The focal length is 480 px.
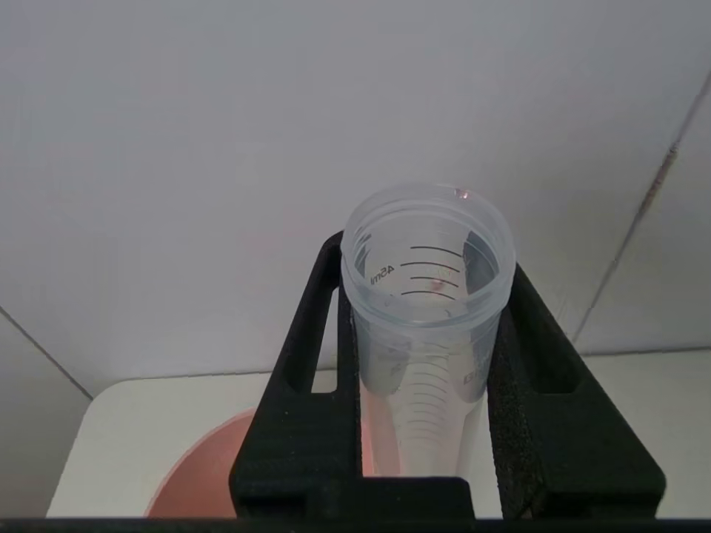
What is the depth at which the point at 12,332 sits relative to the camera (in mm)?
332

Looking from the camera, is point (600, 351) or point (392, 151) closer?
point (392, 151)

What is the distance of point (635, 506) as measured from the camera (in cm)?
6.1

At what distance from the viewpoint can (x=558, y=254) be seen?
0.977 ft

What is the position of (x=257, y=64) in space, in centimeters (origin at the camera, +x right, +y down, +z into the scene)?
(-4.1, -8.4, 19.9)

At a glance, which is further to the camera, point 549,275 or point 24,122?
point 549,275

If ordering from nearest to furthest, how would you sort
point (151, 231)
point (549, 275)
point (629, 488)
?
point (629, 488), point (151, 231), point (549, 275)

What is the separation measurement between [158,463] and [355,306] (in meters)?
0.319

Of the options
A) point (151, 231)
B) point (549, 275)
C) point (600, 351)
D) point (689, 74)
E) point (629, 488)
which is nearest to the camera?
point (629, 488)

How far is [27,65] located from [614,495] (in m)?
0.241

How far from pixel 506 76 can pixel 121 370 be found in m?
0.344

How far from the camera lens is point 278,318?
335mm

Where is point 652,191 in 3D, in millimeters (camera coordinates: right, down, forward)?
(167, -42, 260)

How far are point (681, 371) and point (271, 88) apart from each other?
14.61 inches

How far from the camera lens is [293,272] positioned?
0.299 metres

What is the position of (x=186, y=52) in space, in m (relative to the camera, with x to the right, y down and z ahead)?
(-0.068, -0.086, 0.194)

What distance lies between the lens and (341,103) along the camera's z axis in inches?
8.40

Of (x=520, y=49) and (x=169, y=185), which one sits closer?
(x=520, y=49)

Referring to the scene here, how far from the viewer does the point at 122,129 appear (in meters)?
0.218

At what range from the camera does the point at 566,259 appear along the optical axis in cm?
30.2

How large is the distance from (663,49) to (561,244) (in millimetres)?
122

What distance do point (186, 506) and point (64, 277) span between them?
0.153 metres

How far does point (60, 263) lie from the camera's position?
28.3 centimetres
